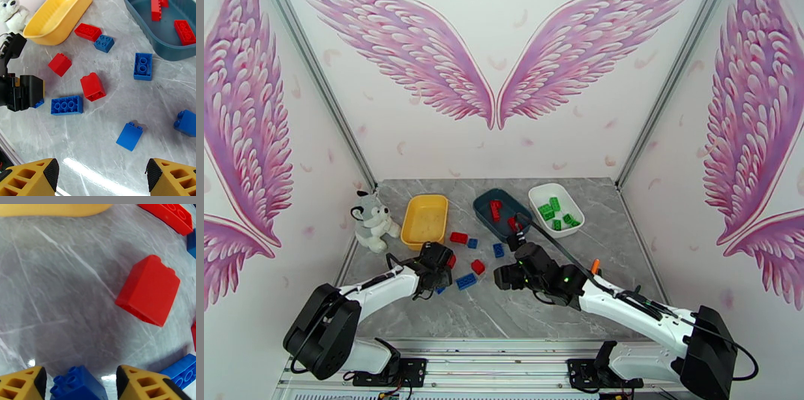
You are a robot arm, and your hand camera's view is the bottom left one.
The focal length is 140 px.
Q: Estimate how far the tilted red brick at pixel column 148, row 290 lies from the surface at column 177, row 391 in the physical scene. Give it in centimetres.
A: About 6.4 cm.
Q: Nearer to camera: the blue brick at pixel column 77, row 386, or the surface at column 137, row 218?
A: The blue brick at pixel column 77, row 386.
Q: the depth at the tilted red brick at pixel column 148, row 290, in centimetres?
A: About 8.1 cm.
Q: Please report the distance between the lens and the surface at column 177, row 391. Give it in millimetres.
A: About 49 mm.
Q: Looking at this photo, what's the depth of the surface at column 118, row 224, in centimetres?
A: About 11.1 cm.
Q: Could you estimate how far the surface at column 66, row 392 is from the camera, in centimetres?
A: About 7.5 cm.
